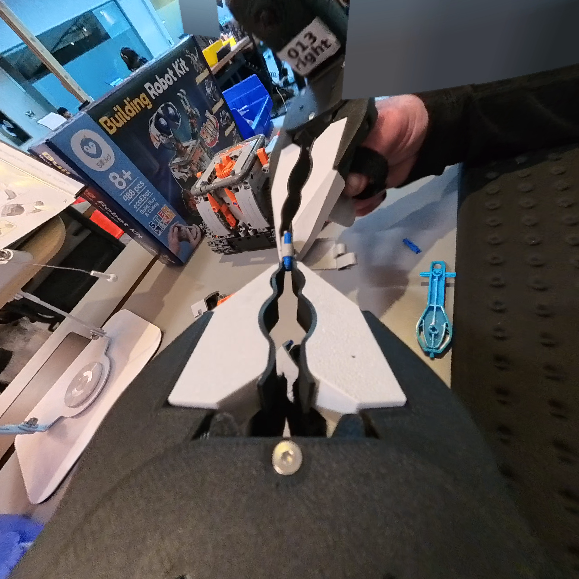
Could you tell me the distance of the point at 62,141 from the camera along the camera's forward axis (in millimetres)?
279

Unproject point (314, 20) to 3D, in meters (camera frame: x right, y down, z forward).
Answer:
(0.017, -0.177, 0.160)

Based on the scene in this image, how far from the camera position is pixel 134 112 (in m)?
0.341

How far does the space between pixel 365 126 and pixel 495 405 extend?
194mm

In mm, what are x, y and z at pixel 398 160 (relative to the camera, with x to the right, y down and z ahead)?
(95, -112, 211)

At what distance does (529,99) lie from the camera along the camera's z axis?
0.695 feet

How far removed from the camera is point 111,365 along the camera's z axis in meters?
0.356

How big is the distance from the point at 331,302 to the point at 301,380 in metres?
0.036

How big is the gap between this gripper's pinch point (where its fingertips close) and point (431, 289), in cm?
14.5

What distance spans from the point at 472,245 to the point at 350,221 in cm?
11.4

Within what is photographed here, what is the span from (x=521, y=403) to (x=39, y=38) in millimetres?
7664

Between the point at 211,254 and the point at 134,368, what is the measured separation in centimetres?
20.4

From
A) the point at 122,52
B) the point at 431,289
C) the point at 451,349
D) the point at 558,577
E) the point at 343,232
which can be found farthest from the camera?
the point at 122,52

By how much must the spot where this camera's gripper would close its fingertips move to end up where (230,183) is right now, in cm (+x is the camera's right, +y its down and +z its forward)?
(-6.7, -10.5, 12.5)

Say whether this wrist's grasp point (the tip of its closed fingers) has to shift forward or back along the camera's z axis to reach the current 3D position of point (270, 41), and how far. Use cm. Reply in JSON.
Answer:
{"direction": "forward", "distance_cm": 2.2}

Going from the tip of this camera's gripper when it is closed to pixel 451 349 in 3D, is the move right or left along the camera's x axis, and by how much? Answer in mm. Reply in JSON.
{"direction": "right", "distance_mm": 130}

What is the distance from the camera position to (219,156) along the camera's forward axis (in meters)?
0.333

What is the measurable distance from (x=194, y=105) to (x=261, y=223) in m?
0.289

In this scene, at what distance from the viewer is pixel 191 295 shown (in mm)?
377

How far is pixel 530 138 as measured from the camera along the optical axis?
0.234 metres

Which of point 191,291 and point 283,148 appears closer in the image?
point 283,148

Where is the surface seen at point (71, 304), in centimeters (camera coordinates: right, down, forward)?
(-109.7, 7.5, 122.3)

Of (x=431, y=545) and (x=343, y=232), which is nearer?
(x=431, y=545)

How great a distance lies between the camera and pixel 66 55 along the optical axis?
4.569 meters

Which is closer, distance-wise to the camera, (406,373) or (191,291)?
(406,373)

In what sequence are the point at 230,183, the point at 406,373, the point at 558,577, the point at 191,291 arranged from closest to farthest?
1. the point at 406,373
2. the point at 558,577
3. the point at 230,183
4. the point at 191,291

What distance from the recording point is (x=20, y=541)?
0.792 feet
